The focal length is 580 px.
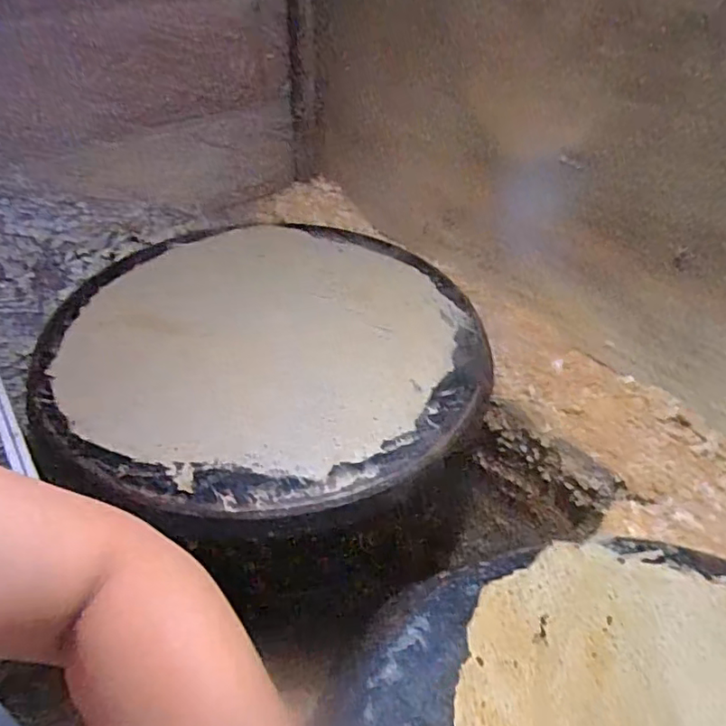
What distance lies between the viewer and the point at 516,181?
3.118ft

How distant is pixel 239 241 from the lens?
0.968m

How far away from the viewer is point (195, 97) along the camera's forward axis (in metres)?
1.034

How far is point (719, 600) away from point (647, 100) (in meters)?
0.592

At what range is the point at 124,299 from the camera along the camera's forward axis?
33.67 inches

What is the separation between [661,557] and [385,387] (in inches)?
14.09

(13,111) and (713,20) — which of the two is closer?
(713,20)

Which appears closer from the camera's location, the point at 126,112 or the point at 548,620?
the point at 548,620

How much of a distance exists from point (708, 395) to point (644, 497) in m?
0.194

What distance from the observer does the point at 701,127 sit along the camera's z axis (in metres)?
0.705

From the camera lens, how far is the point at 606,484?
820 mm

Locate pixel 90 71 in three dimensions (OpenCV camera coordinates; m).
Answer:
(-0.395, -0.423, 0.836)

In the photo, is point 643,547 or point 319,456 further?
point 319,456

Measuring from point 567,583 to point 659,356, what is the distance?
1.634ft

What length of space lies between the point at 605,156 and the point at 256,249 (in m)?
0.550

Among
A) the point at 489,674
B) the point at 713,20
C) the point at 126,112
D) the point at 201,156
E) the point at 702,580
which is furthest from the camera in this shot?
the point at 201,156

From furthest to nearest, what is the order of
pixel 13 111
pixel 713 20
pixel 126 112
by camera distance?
1. pixel 126 112
2. pixel 13 111
3. pixel 713 20

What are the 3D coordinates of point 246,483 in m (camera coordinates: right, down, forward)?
(-0.128, 0.132, 0.633)

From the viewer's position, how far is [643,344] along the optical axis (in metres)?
0.885

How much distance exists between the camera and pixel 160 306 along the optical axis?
850 mm

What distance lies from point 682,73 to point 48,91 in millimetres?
852

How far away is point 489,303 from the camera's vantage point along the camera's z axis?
101.6cm

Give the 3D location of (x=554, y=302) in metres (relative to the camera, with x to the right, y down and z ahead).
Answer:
(0.327, -0.102, 0.982)
